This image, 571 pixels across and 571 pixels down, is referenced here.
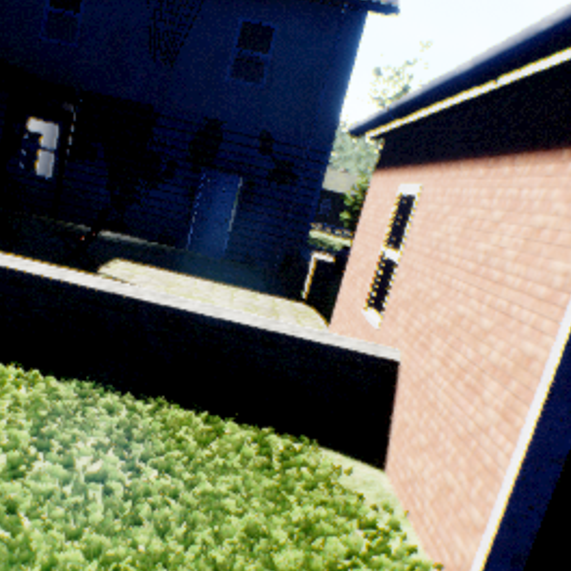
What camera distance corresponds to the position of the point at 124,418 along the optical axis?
543 cm

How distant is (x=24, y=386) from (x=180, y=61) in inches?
563

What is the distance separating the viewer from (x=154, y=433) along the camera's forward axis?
208 inches

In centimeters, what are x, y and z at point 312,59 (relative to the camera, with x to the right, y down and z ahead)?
(49, -567, 1851)

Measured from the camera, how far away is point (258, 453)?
5.59 meters

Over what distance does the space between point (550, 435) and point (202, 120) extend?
15.9 metres

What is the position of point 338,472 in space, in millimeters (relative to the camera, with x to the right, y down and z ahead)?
(384, 1515, 5592)

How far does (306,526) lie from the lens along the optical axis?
14.5ft

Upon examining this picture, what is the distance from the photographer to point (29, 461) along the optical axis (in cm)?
416

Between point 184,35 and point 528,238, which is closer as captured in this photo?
point 528,238

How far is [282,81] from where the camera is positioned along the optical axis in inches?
729

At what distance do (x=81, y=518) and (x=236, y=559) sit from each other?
0.92m

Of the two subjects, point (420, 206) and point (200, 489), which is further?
point (420, 206)

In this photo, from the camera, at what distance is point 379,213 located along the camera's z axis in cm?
947

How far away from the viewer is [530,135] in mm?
5129

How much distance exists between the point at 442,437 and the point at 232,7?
51.1ft

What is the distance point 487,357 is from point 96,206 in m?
15.5

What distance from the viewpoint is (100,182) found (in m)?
18.5

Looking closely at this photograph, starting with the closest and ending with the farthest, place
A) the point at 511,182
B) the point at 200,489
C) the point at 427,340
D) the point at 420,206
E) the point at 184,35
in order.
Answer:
1. the point at 200,489
2. the point at 511,182
3. the point at 427,340
4. the point at 420,206
5. the point at 184,35

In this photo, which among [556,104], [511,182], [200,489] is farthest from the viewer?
[511,182]

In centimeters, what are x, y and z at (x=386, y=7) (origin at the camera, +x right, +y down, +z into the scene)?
(221, -664, 1804)

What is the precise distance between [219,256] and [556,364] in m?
14.9

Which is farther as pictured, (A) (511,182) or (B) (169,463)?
(A) (511,182)
